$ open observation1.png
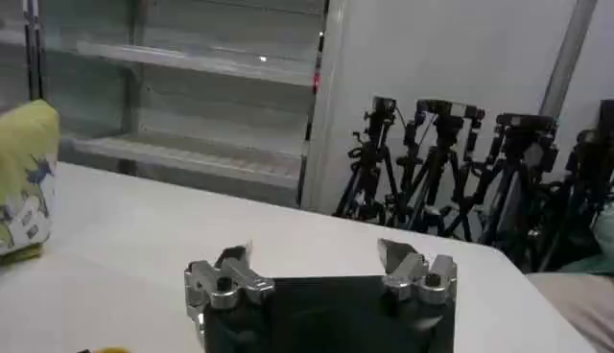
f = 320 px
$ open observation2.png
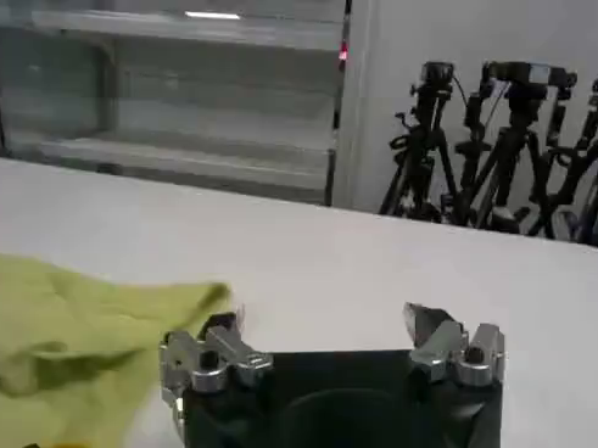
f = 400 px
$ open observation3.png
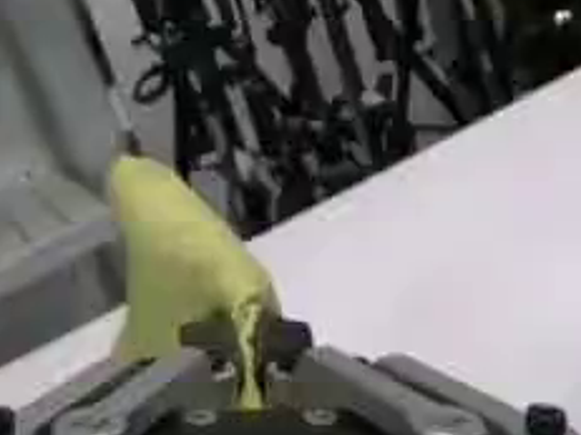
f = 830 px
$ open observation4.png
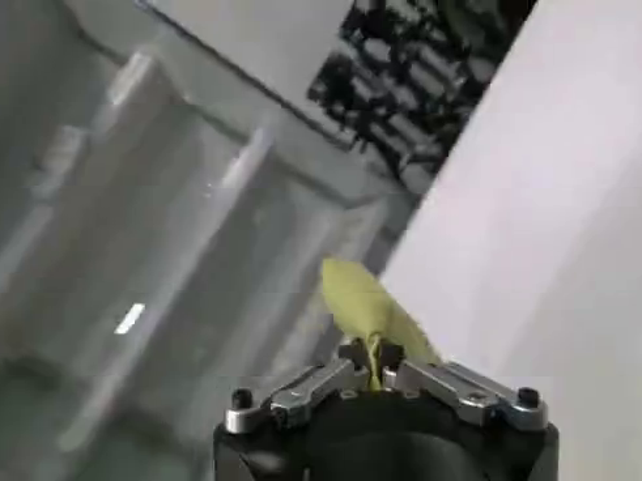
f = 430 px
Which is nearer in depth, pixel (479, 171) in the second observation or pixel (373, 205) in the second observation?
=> Pixel (479, 171) in the second observation.
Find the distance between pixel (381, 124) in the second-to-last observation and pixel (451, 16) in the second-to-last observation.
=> 0.8 feet.
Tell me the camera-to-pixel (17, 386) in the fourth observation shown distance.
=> 4.1 feet.
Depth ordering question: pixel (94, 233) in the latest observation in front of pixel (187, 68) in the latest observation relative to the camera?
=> Nope.
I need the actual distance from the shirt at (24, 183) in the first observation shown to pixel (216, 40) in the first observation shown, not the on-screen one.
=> 4.3 feet.
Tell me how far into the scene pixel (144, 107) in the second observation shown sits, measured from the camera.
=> 5.1 feet.
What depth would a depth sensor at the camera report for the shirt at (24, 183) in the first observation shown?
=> 1.0 feet.
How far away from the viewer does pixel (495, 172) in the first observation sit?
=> 4.2 feet.
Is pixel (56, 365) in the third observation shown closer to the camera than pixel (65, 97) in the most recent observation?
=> Yep.
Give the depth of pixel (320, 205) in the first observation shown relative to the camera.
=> 5.4 feet.
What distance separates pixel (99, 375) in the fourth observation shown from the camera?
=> 4.4 feet.
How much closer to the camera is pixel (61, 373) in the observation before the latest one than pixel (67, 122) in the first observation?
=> 2.0 feet.
